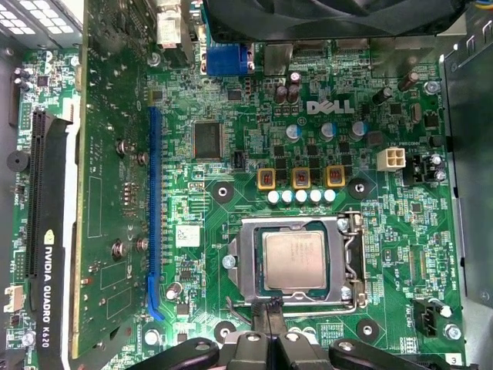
Tell me if the chip near [206, 131] would slide into a 3 centimetres opening without touching the sides. (yes/no) -> Yes.
I need to know which is nearer the camera, the green motherboard near [247, 154] or the black fan. -> The black fan.
